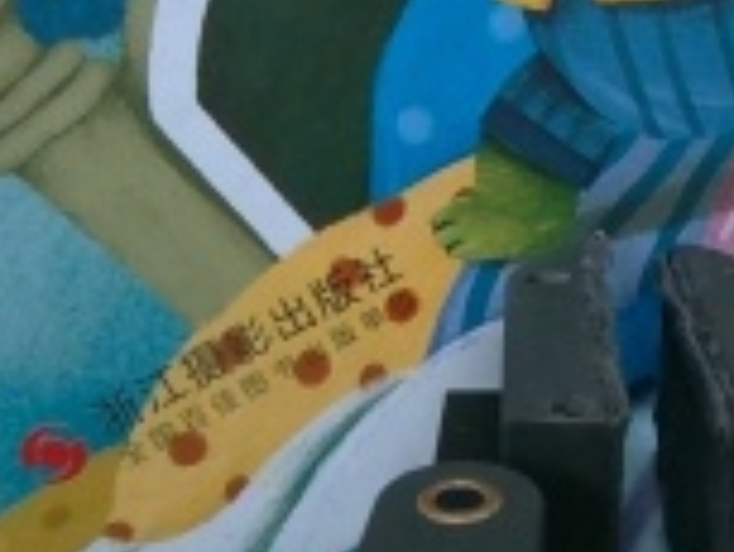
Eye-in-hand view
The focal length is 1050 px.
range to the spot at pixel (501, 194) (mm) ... 91
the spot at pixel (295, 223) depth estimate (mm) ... 91
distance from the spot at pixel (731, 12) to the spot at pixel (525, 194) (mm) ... 24
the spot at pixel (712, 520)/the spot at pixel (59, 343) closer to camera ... spot at pixel (712, 520)
